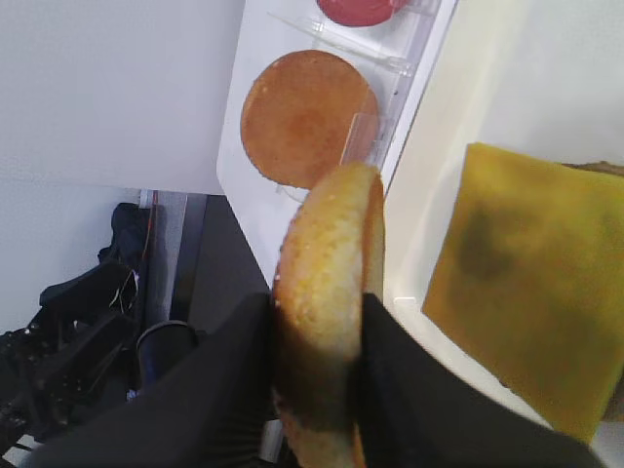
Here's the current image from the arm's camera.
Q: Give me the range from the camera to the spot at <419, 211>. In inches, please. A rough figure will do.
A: Estimated at 12 in.
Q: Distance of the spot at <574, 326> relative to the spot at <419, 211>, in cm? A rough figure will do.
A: About 15 cm.
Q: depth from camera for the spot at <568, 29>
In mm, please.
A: Depth: 214 mm.
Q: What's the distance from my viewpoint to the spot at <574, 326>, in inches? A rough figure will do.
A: That's 6 in.
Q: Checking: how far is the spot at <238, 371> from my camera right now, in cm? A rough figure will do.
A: The spot at <238, 371> sits about 8 cm away.
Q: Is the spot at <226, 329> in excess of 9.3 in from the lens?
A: No.
